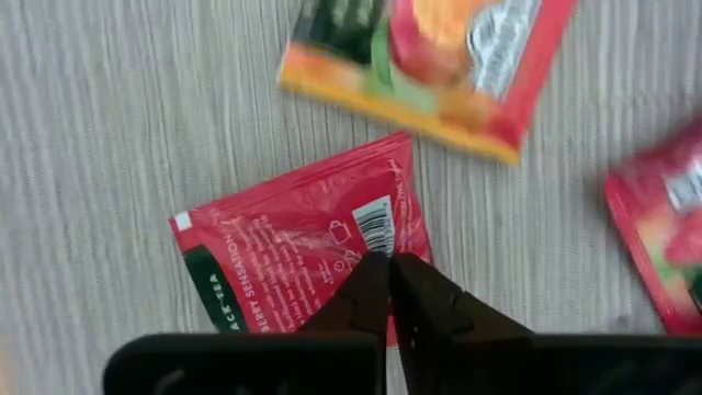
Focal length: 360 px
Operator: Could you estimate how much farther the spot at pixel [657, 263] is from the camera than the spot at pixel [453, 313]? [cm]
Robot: 5.3 cm
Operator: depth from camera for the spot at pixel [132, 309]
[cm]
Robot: 11.6 cm
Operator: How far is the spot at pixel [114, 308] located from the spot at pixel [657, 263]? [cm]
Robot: 18.1 cm
